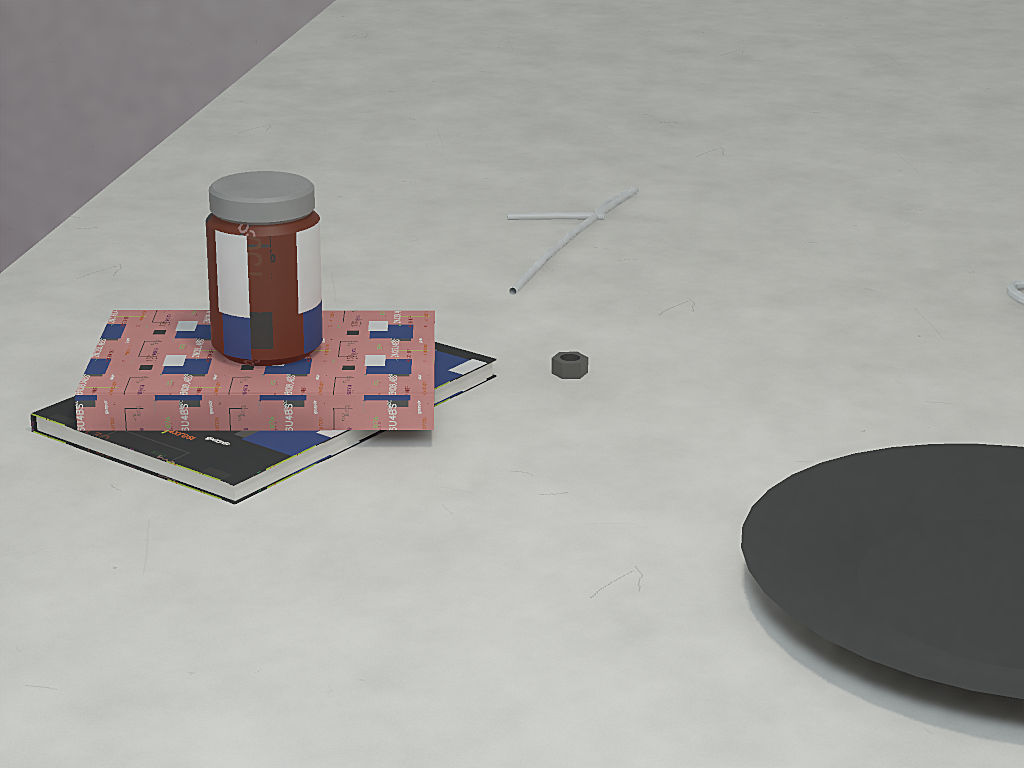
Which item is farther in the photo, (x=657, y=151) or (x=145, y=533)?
(x=657, y=151)

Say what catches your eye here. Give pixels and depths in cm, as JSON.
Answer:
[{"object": "book", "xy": [224, 393], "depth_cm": 106.1}, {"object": "nut", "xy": [569, 365], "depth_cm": 117.2}]

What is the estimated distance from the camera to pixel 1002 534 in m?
0.979

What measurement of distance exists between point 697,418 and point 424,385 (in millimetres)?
162

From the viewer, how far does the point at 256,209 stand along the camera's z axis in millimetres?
1060

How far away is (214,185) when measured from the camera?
108.2cm

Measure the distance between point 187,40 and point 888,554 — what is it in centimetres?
275.3

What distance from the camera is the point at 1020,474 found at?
102.0cm

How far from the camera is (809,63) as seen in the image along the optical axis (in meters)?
1.980

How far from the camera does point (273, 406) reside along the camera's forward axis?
1064 millimetres

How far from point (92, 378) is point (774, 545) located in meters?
0.390

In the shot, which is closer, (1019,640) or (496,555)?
(1019,640)

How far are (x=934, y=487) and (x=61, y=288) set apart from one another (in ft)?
2.009

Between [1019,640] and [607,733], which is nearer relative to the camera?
[607,733]

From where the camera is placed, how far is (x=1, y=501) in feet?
3.309

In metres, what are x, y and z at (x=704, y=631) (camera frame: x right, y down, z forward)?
(0.087, 0.112, 0.891)

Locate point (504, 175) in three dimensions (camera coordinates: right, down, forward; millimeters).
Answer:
(-6, -168, 1585)

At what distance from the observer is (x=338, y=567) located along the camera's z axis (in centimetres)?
94.5
